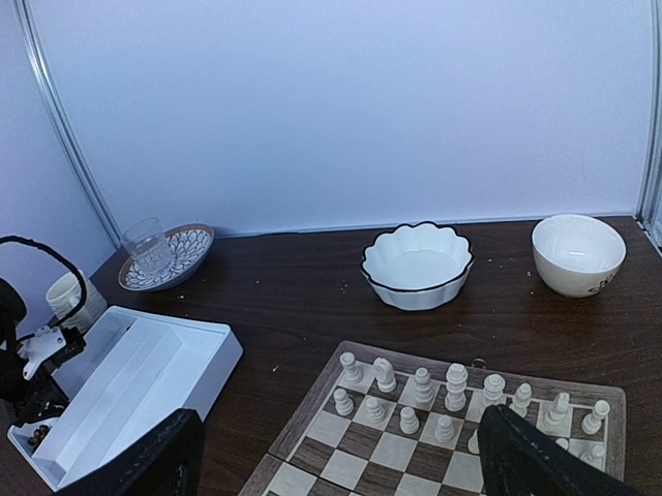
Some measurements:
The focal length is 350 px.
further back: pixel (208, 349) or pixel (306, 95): Pixel (306, 95)
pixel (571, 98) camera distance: 41 cm
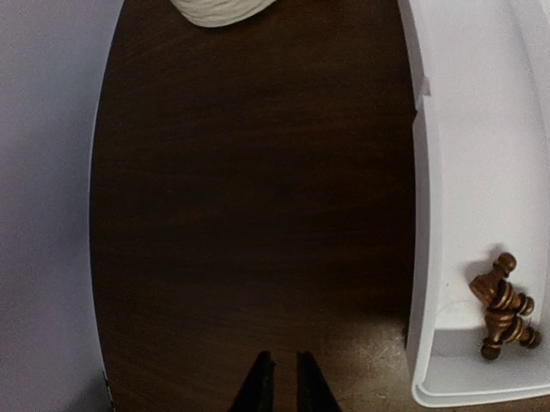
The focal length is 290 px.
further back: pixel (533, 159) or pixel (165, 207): Pixel (165, 207)
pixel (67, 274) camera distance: 21 cm
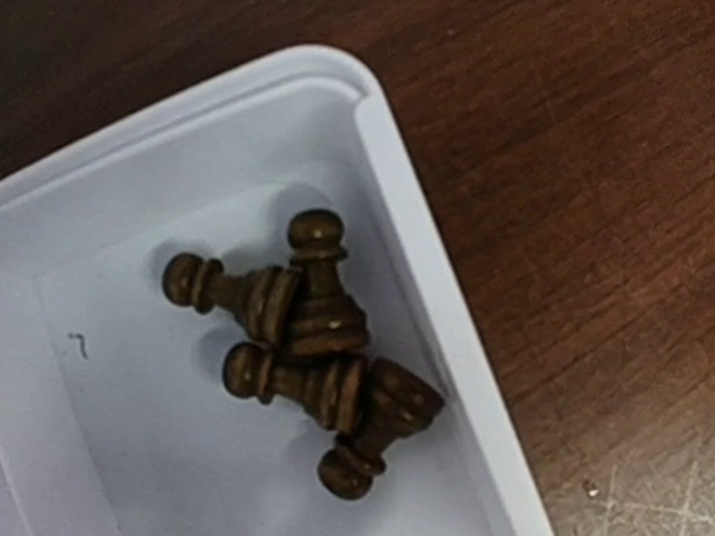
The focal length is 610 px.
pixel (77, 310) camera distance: 13 cm
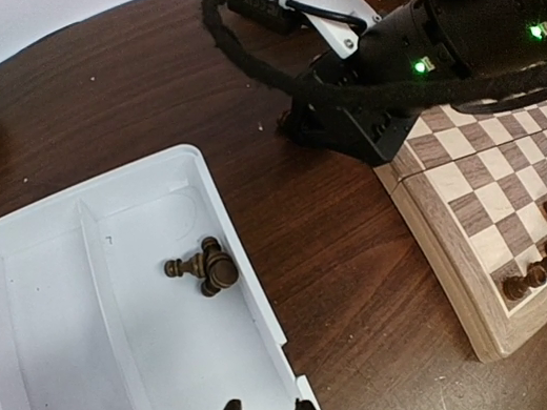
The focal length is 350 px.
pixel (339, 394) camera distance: 19 cm
